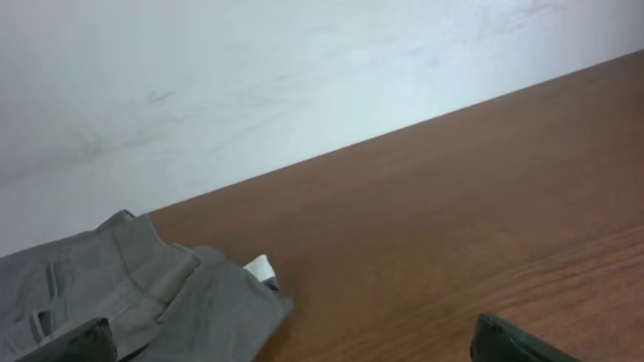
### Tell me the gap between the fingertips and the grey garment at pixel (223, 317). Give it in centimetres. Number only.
20.2

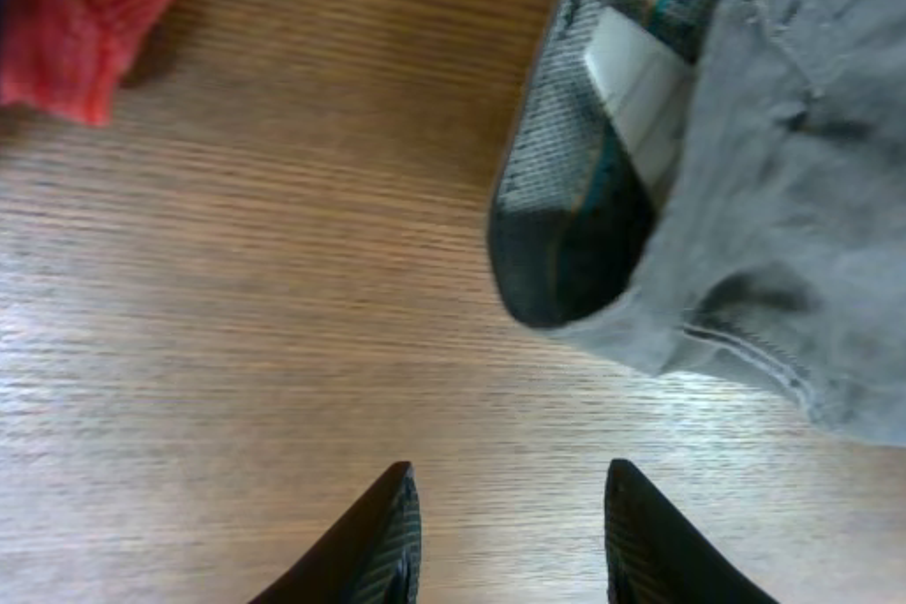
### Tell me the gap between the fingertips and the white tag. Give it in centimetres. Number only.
9.1

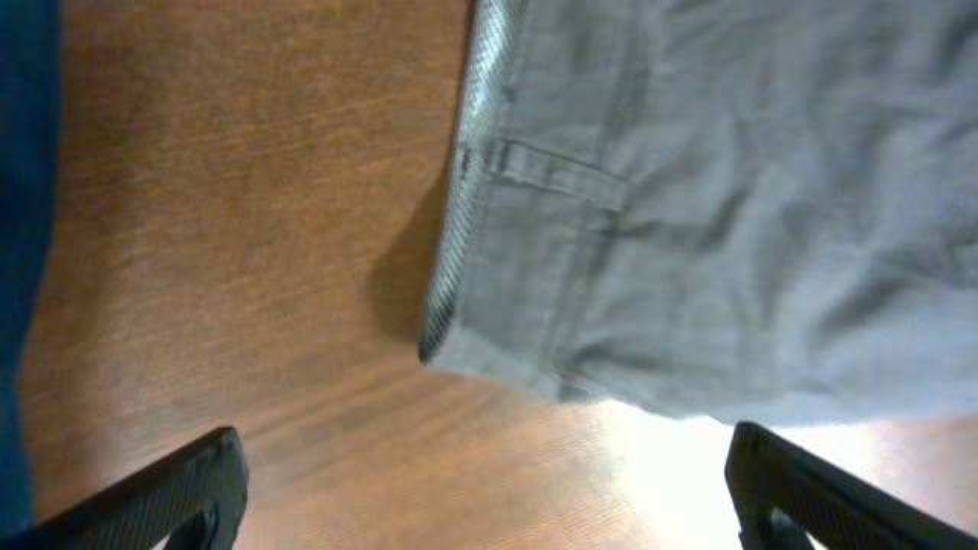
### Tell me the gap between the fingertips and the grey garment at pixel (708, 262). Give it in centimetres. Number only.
14.0

